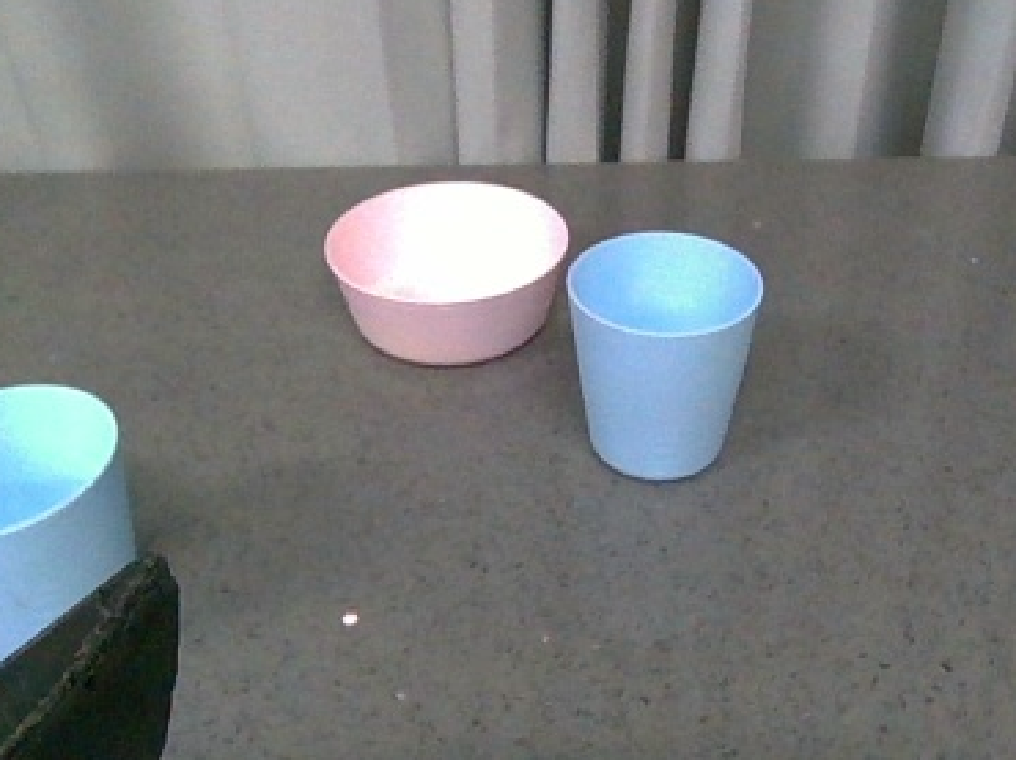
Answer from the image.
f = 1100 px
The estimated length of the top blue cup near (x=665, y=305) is 10.2 cm.
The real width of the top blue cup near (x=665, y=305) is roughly 6.4 cm.
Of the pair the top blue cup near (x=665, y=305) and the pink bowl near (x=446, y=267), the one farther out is the pink bowl.
